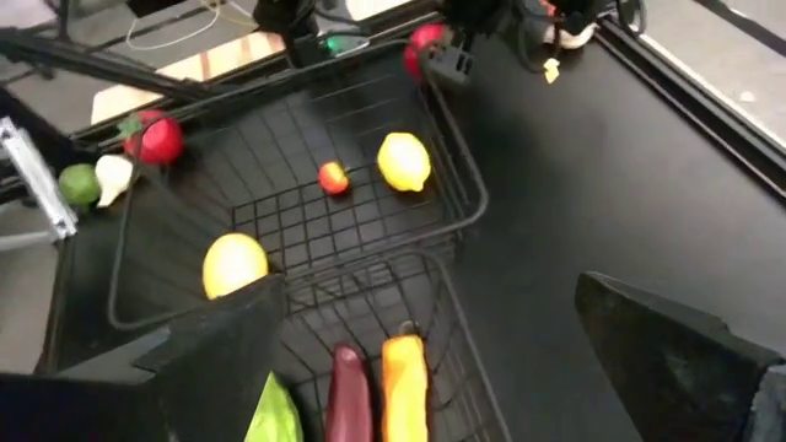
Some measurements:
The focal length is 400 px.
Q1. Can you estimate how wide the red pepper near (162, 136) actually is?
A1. 6.9 cm.

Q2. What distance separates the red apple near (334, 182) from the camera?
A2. 44.7 cm.

